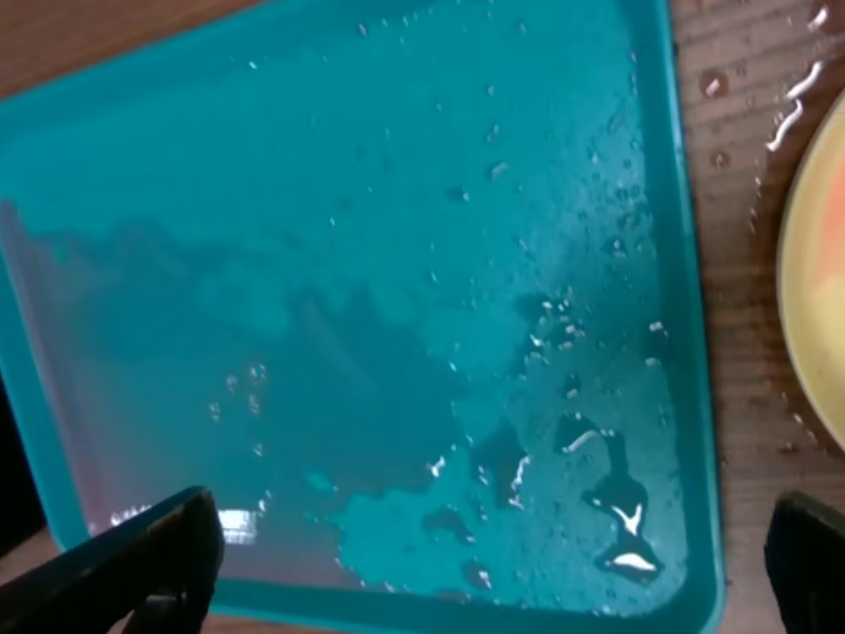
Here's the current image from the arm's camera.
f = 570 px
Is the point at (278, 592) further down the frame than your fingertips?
yes
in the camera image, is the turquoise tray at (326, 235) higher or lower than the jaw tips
higher
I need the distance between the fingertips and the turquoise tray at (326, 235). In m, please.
0.20
